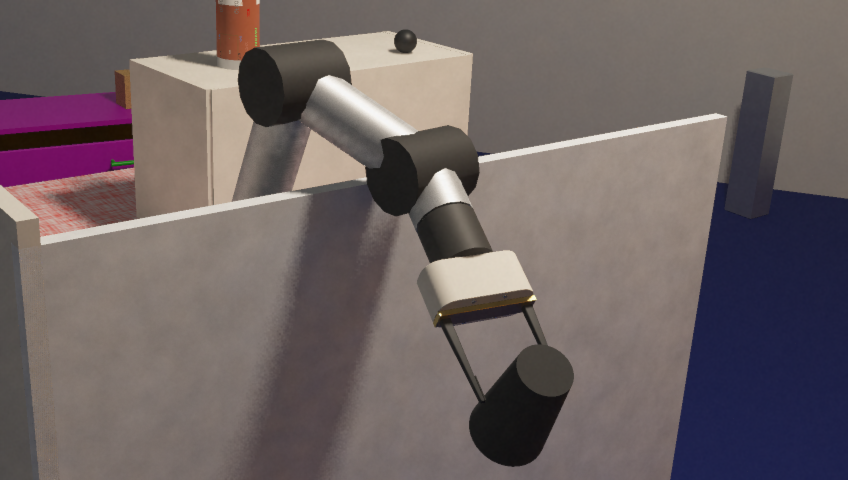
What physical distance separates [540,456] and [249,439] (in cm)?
50.1

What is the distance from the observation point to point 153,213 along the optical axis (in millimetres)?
1739

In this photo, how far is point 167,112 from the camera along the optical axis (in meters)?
1.635

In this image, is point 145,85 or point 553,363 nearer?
point 553,363

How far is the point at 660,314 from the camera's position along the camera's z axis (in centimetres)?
161.0

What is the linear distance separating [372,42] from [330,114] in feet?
2.706

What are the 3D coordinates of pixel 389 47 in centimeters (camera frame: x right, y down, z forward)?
(-6.0, -33.5, 188.7)

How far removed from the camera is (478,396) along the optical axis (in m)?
0.992

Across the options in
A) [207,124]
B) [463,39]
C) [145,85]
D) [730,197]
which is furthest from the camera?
[463,39]

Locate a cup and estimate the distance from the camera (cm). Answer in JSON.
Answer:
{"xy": [522, 406], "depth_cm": 96.1}

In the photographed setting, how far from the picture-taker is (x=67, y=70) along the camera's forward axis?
5323 millimetres

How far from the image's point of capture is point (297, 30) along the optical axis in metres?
4.935

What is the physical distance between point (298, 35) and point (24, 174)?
7.950ft

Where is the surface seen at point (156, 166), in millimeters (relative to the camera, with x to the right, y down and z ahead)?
(-419, -115, 1698)

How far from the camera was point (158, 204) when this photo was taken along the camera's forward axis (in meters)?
1.719

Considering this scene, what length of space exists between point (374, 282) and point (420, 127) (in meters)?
0.646

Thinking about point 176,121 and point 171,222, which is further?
point 176,121

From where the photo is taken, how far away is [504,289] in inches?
41.27
